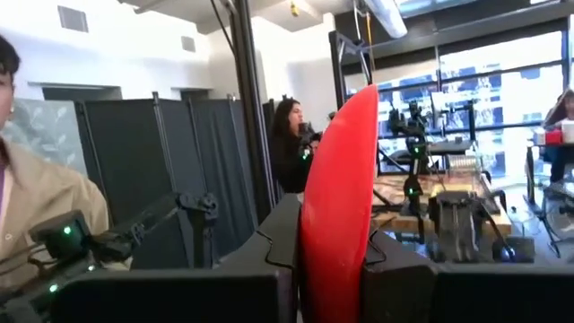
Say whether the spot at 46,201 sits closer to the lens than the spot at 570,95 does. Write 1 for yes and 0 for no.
1
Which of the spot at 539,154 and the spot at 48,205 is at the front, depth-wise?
I'd say the spot at 48,205.
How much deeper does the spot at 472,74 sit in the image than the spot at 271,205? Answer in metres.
My estimate is 3.51 m.
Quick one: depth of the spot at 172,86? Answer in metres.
It's roughly 3.72 m from the lens.
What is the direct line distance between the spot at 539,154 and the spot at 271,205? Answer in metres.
Somewhere around 4.22 m.
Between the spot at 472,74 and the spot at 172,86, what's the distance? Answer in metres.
Best guess: 4.13 m.
